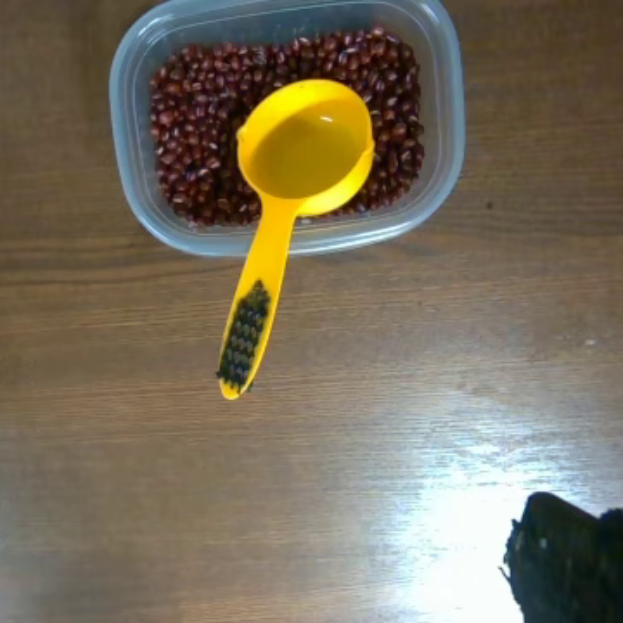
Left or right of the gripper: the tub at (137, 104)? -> The tub at (137, 104)? left.
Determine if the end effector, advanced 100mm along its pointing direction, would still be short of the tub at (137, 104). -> yes
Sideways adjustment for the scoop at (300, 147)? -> Probably 2cm to the right.
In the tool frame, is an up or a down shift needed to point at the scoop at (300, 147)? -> You'd move up.
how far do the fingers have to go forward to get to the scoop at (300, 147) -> Around 21cm to go.
